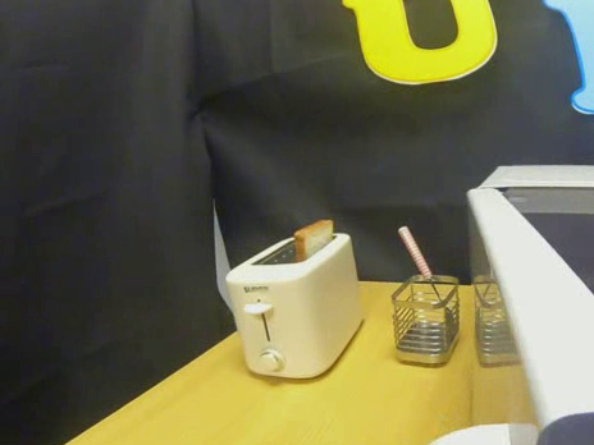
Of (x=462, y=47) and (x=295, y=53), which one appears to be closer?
(x=462, y=47)

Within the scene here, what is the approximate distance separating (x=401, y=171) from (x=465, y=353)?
1.466 feet

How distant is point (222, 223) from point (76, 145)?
18.10 inches

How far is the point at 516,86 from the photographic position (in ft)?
2.126

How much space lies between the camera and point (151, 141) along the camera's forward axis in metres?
0.916

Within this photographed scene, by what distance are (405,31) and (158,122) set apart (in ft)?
1.905

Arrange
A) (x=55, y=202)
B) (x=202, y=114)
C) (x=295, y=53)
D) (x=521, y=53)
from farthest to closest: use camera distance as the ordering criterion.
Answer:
1. (x=202, y=114)
2. (x=295, y=53)
3. (x=55, y=202)
4. (x=521, y=53)

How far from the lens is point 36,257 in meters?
0.682

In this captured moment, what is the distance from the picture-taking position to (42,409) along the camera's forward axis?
63.0 cm

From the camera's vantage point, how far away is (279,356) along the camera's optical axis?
0.500 meters

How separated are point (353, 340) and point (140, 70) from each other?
32.45 inches

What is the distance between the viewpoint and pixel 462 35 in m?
0.683

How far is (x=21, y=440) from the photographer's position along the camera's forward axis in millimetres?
572

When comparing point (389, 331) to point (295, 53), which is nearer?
point (389, 331)

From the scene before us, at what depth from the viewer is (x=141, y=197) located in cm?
88.9

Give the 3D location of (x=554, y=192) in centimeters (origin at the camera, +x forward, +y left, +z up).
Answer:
(32.6, -22.7, 4.2)

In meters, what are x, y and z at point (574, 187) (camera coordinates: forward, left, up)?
(0.315, -0.241, 0.049)

